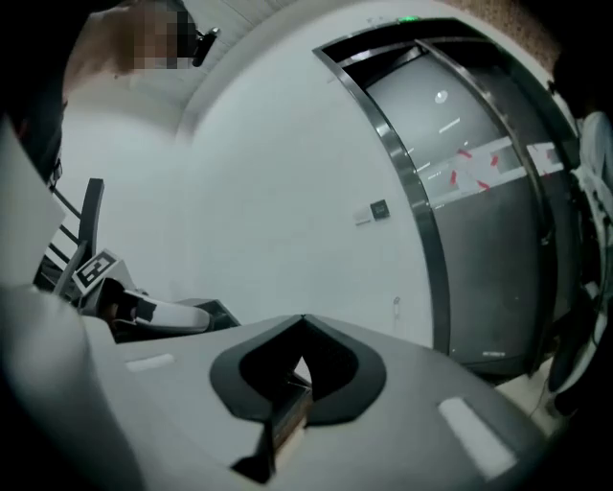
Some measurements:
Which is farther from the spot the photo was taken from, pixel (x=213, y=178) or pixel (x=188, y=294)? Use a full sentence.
Of pixel (x=213, y=178) and pixel (x=188, y=294), the one sitting further away is pixel (x=188, y=294).

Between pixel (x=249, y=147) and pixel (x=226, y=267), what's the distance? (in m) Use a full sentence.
The estimated distance from pixel (x=226, y=267) to pixel (x=249, y=147) is 1.28 meters.

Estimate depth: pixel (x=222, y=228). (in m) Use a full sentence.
In this image, the depth of pixel (x=222, y=228) is roughly 1.44 meters.

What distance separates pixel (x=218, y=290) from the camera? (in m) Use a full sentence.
The camera is separated from pixel (x=218, y=290) by 1.48 meters.

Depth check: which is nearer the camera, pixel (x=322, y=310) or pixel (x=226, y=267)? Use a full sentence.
Between pixel (x=322, y=310) and pixel (x=226, y=267), the one closer to the camera is pixel (x=322, y=310).

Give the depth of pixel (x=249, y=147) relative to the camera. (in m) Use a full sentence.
From where the picture was taken, pixel (x=249, y=147) is about 1.29 meters away.

